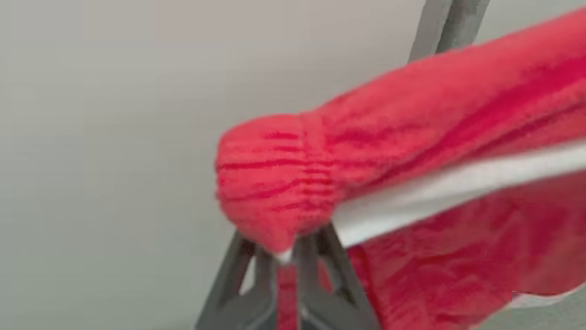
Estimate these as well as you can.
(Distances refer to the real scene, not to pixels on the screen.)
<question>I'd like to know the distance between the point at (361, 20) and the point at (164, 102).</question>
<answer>Approximately 0.143 m</answer>
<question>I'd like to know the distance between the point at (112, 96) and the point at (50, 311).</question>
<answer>Approximately 0.217 m</answer>
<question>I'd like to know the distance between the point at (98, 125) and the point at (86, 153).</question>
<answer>Approximately 0.024 m</answer>
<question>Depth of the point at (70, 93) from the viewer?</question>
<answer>Approximately 0.325 m</answer>
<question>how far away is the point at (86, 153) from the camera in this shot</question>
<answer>Approximately 0.360 m</answer>
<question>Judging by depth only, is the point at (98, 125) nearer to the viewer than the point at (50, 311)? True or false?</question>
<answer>True</answer>
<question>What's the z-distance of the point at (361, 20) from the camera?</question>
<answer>Approximately 0.373 m</answer>
